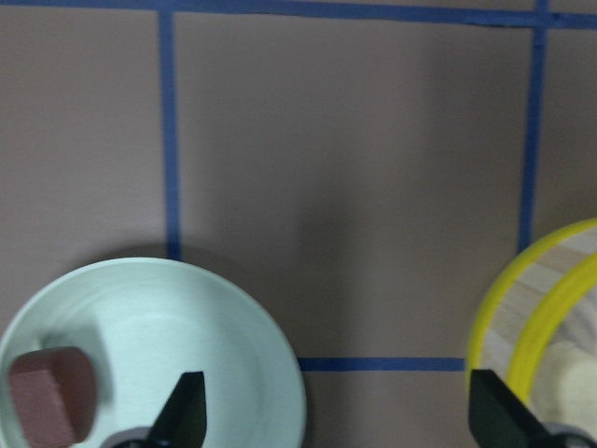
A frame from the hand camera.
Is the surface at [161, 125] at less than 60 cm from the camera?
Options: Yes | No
Yes
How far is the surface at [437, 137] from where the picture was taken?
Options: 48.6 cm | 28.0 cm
28.0 cm
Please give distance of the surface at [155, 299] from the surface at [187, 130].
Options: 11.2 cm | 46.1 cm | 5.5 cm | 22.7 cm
11.2 cm
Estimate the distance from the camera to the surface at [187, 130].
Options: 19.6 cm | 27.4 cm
27.4 cm
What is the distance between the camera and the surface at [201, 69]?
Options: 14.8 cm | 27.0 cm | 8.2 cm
27.0 cm
